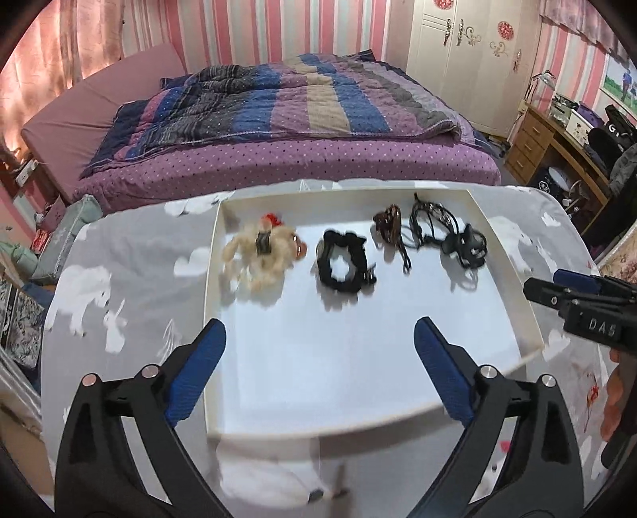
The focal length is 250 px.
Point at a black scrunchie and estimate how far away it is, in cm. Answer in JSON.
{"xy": [363, 277], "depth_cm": 23.7}
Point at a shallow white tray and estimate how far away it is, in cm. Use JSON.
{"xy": [313, 362], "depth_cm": 20.1}
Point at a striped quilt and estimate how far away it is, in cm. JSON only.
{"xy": [308, 96], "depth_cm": 108.9}
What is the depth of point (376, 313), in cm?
22.8
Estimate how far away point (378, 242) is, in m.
0.277
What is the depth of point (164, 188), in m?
0.868
